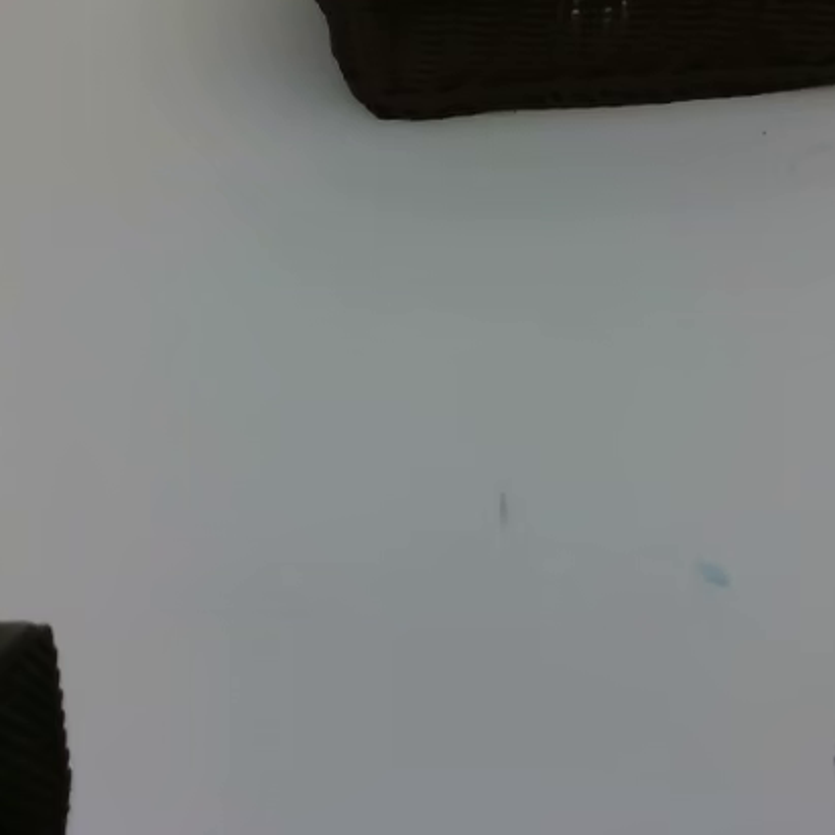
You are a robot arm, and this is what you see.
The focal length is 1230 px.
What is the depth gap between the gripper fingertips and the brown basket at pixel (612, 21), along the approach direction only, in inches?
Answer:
10.2
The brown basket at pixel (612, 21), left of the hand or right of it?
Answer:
right
